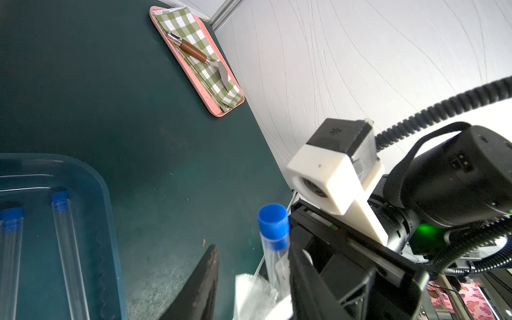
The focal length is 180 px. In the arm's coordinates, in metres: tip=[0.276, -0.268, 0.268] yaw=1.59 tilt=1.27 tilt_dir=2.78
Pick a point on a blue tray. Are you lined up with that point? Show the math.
Blue tray: pixel (40, 282)
Going straight down, the gripper lands at: (253, 255)
Error right in the image ~ -0.049 m
Error up in the image ~ -0.007 m
Image right, in the arm's axes = (cos(yaw), sin(yaw)) = (cos(1.59), sin(1.59)) = (-0.019, 1.000)
Image up, in the arm's axes = (-sin(yaw), cos(yaw)) = (-1.000, -0.019)
Move = error right * image right + error up * image up = -0.049 * (-0.019, 1.000) + (-0.007) * (-1.000, -0.019) = (0.008, -0.049) m
Target = tip + move = (0.276, -0.268) + (0.008, -0.049) = (0.284, -0.317) m
Distance to move = sqrt(0.008**2 + (-0.049)**2) = 0.050 m
Lined up (within 0.02 m)? 0.050 >= 0.02, so no
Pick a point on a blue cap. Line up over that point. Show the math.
Blue cap: pixel (276, 222)
Going straight down, the gripper lands at: (253, 255)
Error right in the image ~ -0.007 m, ignoring height (the point only appears right of the landing spot because of the viewpoint)
Error up in the image ~ 0.011 m
Image right, in the arm's axes = (cos(yaw), sin(yaw)) = (cos(1.59), sin(1.59)) = (-0.019, 1.000)
Image up, in the arm's axes = (-sin(yaw), cos(yaw)) = (-1.000, -0.019)
Move = error right * image right + error up * image up = -0.007 * (-0.019, 1.000) + 0.011 * (-1.000, -0.019) = (-0.011, -0.007) m
Target = tip + move = (0.276, -0.268) + (-0.011, -0.007) = (0.265, -0.275) m
Distance to move = sqrt((-0.011)**2 + (-0.007)**2) = 0.013 m
Lined up to begin with (within 0.02 m)? 0.013 < 0.02, so yes
